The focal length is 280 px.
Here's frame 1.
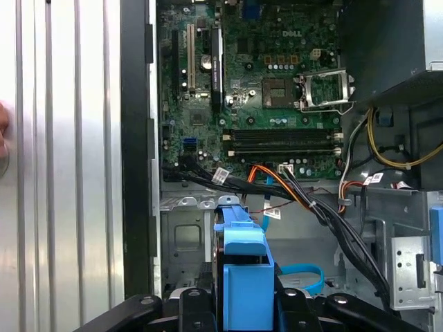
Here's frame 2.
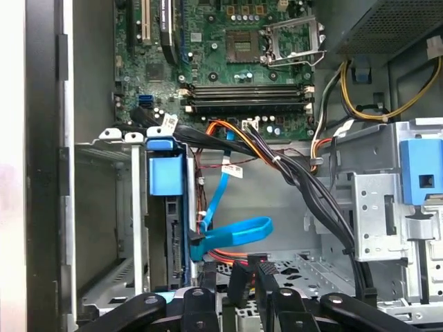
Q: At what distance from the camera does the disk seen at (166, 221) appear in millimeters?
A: 195 millimetres.
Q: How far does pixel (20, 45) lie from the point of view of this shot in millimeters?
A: 173 millimetres.
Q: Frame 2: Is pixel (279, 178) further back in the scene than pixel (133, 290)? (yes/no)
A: Yes.
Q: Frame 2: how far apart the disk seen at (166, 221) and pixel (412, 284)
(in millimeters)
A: 180 millimetres.
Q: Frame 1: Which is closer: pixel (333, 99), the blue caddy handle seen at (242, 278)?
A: The blue caddy handle seen at (242, 278).
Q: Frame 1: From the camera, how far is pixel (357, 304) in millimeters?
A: 105 millimetres.
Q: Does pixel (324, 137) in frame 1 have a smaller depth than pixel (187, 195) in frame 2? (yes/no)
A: No.
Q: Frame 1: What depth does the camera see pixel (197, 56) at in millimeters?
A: 367 millimetres.
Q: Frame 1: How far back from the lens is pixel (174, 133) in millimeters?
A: 366 millimetres.
